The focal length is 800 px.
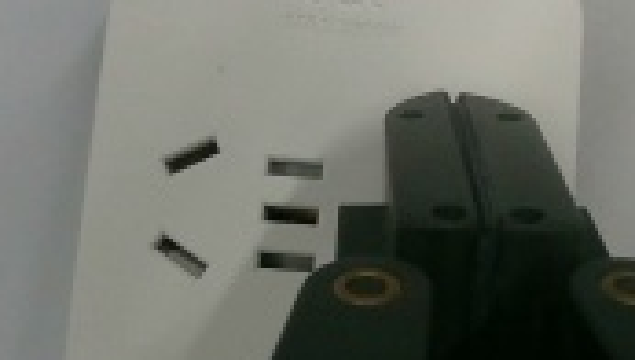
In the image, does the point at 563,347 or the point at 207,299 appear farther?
the point at 207,299

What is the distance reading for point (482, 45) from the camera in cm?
11.4

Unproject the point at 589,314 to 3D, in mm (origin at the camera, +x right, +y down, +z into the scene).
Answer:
(25, 12, 71)

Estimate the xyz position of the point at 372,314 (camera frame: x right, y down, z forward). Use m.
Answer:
(0.005, 0.012, 0.072)

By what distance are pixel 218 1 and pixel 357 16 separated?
0.020 m

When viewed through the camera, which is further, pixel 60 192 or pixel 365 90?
pixel 60 192

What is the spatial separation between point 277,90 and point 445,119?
0.027 m

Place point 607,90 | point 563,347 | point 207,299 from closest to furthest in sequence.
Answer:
point 563,347 < point 207,299 < point 607,90

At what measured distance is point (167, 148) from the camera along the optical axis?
0.379 feet

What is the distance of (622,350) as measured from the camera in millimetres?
65

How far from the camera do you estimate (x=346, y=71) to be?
0.115 meters

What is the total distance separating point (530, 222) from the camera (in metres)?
0.082

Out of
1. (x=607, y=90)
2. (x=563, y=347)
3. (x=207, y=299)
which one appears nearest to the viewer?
(x=563, y=347)

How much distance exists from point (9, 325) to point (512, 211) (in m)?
0.100

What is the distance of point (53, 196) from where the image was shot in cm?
14.7

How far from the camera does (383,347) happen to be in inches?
2.67

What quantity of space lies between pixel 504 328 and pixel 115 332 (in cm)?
5.7

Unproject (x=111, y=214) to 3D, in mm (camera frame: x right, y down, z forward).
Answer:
(-28, 5, 115)

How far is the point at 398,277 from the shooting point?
7.7 centimetres

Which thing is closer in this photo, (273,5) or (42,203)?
(273,5)

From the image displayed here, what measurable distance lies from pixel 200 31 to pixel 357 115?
0.085ft

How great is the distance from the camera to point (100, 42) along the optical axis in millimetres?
151

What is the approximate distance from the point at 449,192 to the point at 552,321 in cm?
1.7
